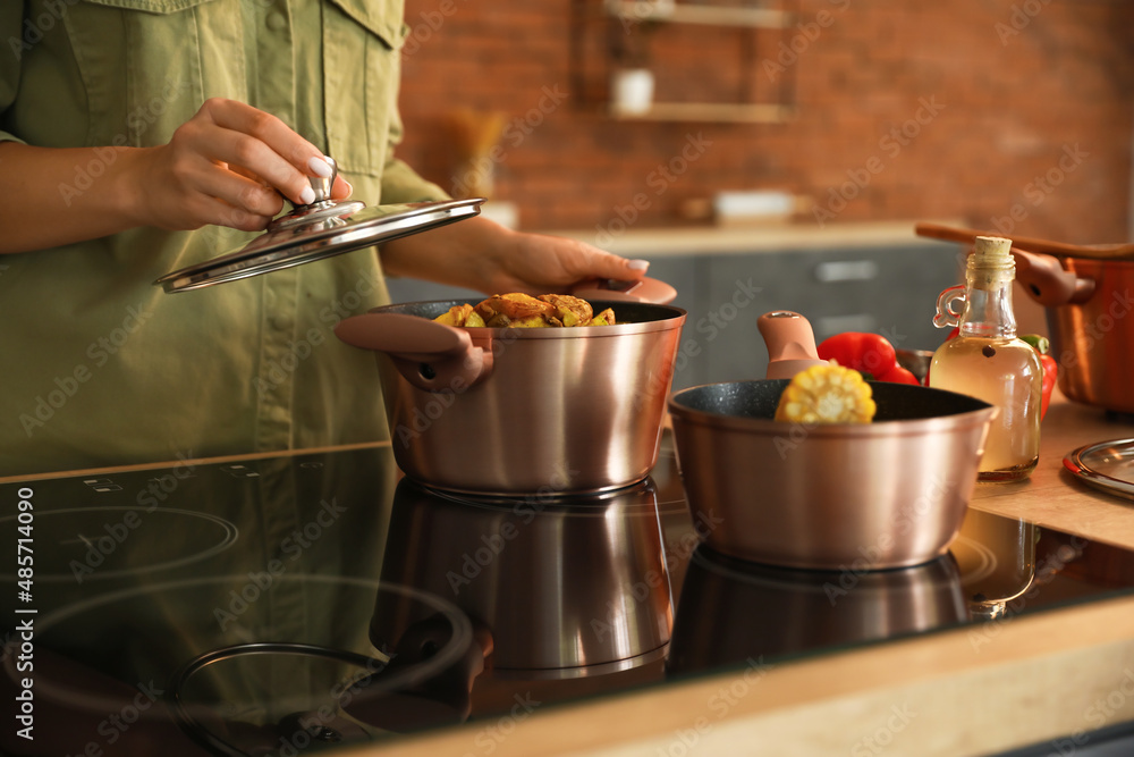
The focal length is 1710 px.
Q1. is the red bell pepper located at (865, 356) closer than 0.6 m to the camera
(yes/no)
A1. No.

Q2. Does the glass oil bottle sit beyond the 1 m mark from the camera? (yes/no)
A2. Yes.

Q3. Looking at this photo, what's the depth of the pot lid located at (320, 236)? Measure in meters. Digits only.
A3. 1.08

